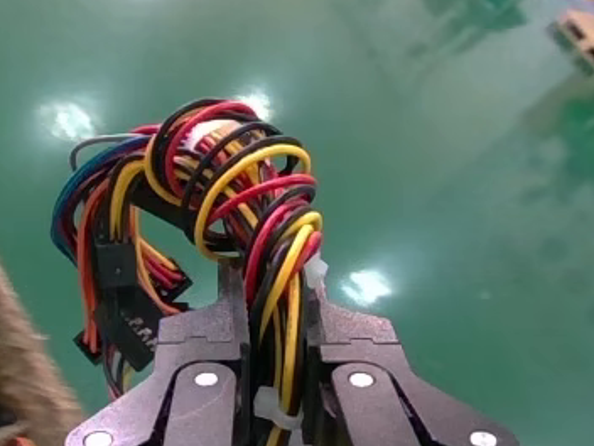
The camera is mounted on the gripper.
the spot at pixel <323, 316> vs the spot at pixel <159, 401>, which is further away Probably the spot at pixel <323, 316>.
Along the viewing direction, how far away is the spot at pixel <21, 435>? It's 15.8 inches away.
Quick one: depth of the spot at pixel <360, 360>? Its depth is about 4.8 inches.
